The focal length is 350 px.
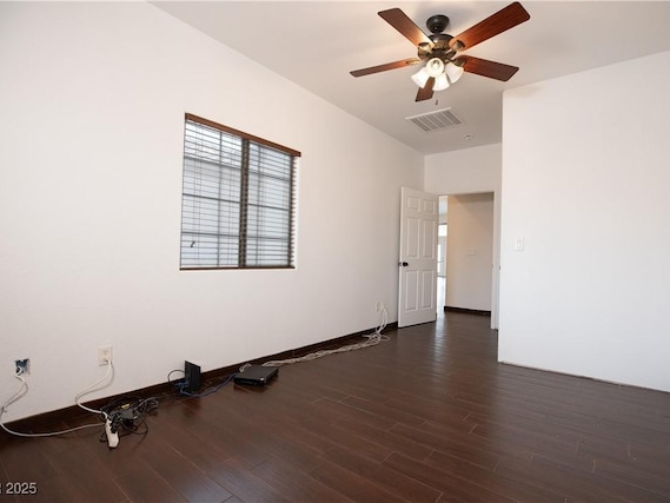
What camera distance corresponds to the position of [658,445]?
6.08 feet

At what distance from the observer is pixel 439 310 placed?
6.69 meters

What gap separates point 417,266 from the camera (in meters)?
5.12

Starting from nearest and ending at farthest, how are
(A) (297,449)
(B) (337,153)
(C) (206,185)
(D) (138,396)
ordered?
(A) (297,449)
(D) (138,396)
(C) (206,185)
(B) (337,153)

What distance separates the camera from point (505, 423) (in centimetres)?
210

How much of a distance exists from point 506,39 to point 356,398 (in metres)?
2.93

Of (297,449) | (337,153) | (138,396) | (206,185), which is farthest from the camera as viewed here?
(337,153)

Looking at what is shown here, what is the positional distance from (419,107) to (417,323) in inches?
118

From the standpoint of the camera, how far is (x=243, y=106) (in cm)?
305

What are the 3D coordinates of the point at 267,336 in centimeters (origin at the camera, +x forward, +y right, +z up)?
(327, -62, -79)

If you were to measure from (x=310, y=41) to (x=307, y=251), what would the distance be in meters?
1.89

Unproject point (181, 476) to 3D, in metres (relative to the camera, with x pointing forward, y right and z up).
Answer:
(1.60, -0.69, -1.02)

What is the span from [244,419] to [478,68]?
2.87m

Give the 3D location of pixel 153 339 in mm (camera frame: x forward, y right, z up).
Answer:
(2492, -1269, -621)

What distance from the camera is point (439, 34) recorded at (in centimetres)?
233

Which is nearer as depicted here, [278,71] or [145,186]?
[145,186]

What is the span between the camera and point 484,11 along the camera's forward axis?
230 cm

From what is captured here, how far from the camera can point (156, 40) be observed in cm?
249

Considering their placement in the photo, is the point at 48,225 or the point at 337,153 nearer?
the point at 48,225

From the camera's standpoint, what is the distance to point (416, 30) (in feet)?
7.11

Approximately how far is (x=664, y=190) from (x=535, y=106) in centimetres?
128

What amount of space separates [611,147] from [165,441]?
12.8ft

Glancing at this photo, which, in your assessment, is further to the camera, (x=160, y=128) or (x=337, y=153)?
(x=337, y=153)
